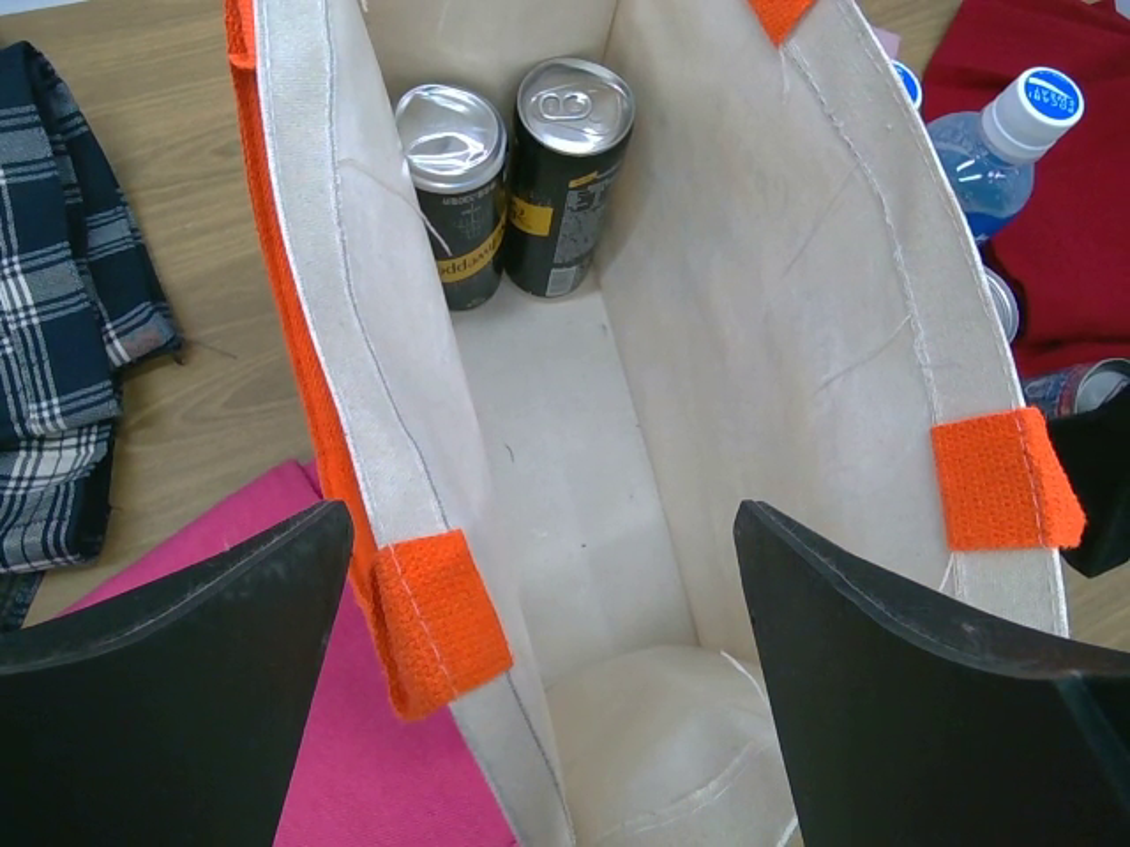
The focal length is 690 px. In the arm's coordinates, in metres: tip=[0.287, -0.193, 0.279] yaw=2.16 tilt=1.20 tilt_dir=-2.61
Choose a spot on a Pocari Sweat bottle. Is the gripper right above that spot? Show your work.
Pocari Sweat bottle: at (991, 149)
Spot straight below the gripper: (494, 605)
Offset right in the picture ≈ 0.201 m
Offset up in the picture ≈ 0.182 m
Picture right, in the arm's axes = (cos(yaw), sin(yaw)) = (cos(2.16), sin(2.16)) = (-0.556, 0.831)
Picture up, in the arm's axes = (-sin(yaw), cos(yaw)) = (-0.831, -0.556)
Move = offset right · picture right + offset up · picture up = 0.201 · (-0.556, 0.831) + 0.182 · (-0.831, -0.556) = (-0.263, 0.066) m
New position = tip + move = (0.287, -0.193) + (-0.263, 0.066) = (0.024, -0.127) m
Length of the move = √((-0.263)² + 0.066²) = 0.271 m
Lined up (within 0.02 m)? 0.271 ≥ 0.02, so no
